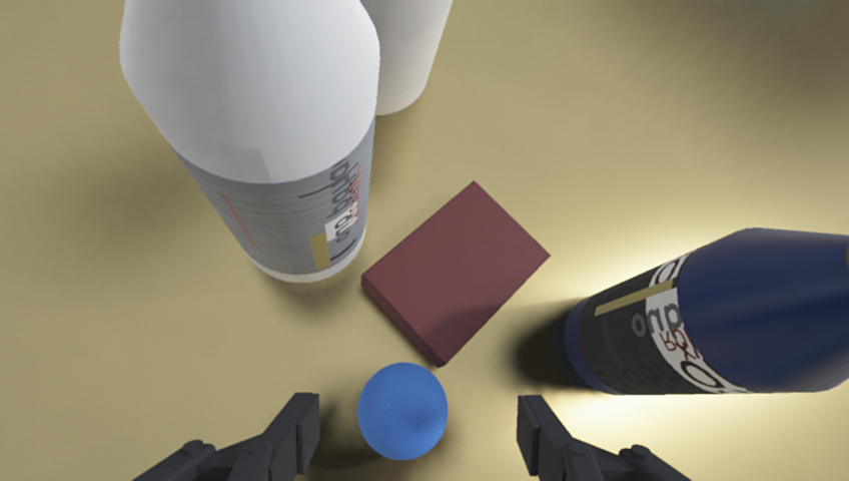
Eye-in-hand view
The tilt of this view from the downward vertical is 23°.
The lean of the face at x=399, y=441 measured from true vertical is 53°.
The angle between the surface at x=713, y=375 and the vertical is 0°.
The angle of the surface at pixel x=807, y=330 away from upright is 27°.
